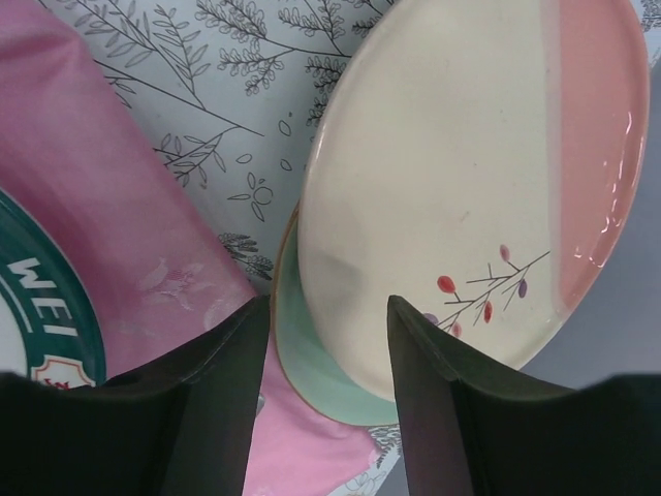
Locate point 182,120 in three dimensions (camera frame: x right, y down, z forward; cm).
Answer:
(-5.4, -4.8, 14.6)

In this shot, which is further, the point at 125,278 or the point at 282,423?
the point at 282,423

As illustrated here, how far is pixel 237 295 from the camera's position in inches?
6.58

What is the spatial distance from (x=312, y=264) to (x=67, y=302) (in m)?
0.08

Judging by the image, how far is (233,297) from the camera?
166mm

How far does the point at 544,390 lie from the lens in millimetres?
66

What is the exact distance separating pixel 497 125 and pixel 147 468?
174mm

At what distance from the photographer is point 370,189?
153 mm

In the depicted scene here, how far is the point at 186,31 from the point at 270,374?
0.15 m

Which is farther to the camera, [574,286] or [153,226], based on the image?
[574,286]

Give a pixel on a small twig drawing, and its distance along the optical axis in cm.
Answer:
(486, 297), 21.1 cm

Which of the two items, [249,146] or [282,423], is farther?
[282,423]

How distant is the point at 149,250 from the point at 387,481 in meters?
0.27

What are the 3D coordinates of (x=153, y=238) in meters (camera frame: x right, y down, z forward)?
(-0.062, -0.005, 0.142)

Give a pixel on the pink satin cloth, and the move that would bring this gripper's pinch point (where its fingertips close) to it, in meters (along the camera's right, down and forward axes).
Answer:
[134, 207], offset (-0.064, -0.034, -0.014)

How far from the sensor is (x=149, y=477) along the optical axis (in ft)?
0.19

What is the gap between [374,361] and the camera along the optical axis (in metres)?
0.18

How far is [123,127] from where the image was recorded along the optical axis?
0.13 m

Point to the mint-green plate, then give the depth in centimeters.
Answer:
(310, 381), 19.6 centimeters

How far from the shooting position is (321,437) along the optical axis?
0.24m
